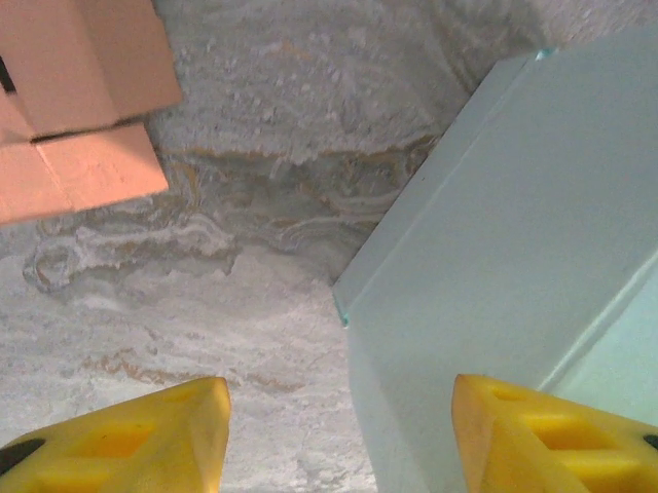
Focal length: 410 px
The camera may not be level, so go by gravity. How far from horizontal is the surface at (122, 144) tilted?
Roughly 22 degrees.

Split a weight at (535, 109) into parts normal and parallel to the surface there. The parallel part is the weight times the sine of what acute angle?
Roughly 88 degrees.

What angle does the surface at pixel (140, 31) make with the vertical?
Roughly 31 degrees.

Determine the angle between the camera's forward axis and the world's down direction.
Roughly 22 degrees.

